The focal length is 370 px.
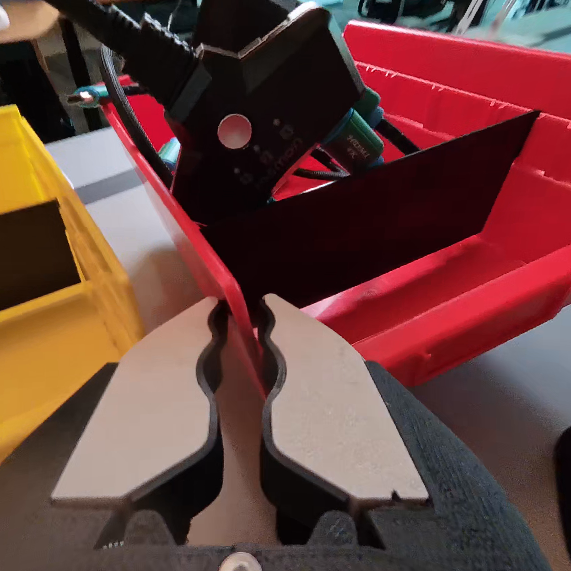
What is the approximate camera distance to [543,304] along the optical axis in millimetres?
169

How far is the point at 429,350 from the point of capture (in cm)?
14.4

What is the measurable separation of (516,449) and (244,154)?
224mm

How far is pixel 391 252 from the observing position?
0.737 ft

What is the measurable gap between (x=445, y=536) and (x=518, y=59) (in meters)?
0.25

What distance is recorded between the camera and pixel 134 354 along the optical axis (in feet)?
0.30

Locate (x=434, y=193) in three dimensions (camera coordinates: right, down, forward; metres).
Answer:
(0.077, -0.047, 0.216)

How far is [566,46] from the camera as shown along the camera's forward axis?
0.96 m

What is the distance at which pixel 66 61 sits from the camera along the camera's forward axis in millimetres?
3487

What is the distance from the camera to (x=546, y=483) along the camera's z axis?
21.0 cm

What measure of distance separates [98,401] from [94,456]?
0.049 ft

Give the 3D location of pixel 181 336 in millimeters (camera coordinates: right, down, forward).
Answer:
(-30, 15, 99)

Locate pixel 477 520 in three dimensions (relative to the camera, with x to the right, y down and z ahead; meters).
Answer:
(0.031, 0.039, 0.061)

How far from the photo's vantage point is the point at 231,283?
0.12 meters

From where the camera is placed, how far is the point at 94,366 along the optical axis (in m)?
0.24
